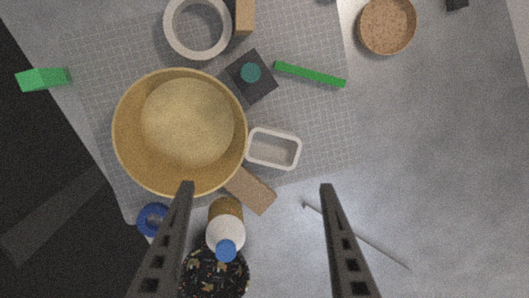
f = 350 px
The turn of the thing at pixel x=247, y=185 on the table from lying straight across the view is 43°.
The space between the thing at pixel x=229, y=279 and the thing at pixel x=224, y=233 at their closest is 1.4 cm.
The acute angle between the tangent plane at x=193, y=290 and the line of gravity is 14°.
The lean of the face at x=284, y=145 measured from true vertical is 90°.
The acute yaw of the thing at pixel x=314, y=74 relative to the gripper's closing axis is 14°.
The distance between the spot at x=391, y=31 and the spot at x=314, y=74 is 15.9 cm.
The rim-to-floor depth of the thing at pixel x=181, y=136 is 9.8 cm.
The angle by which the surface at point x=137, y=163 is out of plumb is 8°.
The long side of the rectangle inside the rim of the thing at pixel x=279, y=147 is 7.8 cm.
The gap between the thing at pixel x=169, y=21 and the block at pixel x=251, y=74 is 2.3 cm.
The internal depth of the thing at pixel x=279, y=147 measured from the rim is 3.9 cm.
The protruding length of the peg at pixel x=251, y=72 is 5.0 cm.
